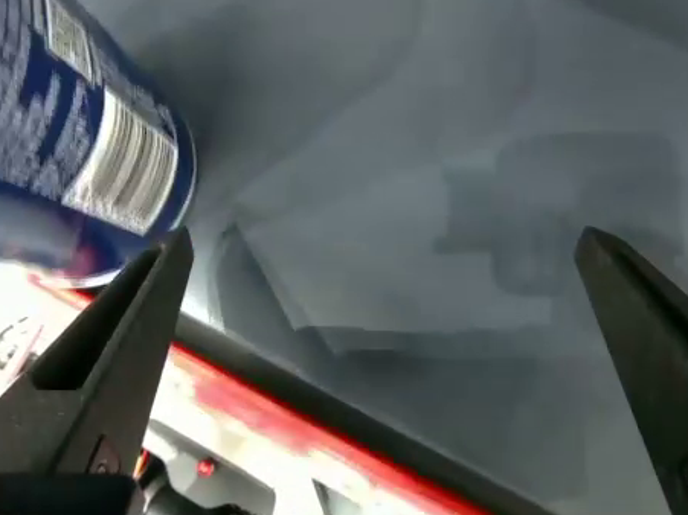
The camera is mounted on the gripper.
Input: does the spot at column 321, row 358 sit further than 34 cm away from the lens
Output: no
Input: Depth estimate for the spot at column 453, row 140, please. Use centimeters. Round it.
Output: 16 cm
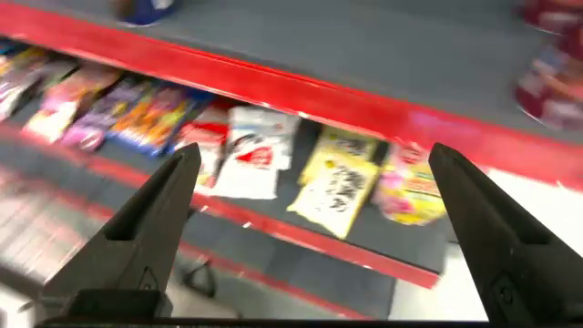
Input: does the spot at column 271, row 254 sit further than 200 cm away from the lens
Output: no
Input: Depth estimate for the spot at column 352, row 277, please. Use centimeters. Round it.
Output: 97 cm
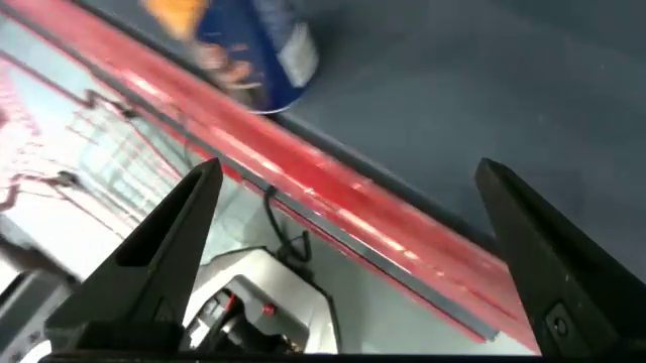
Input: does the spot at column 318, row 151 sit further than 9 cm away from the lens
Output: yes
Input: Depth estimate for the spot at column 301, row 152, please. Use centimeters. Round it.
Output: 21 cm
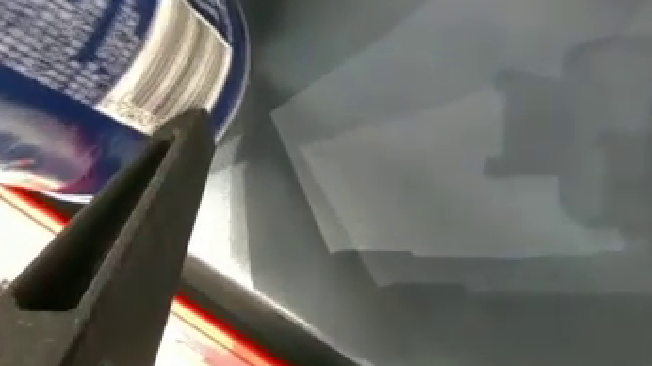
Input: does the spot at column 268, row 229 sit further than 9.3 cm away from the lens
Output: yes
Input: Depth estimate for the spot at column 421, row 317, please. Use centimeters. Round it.
Output: 14 cm
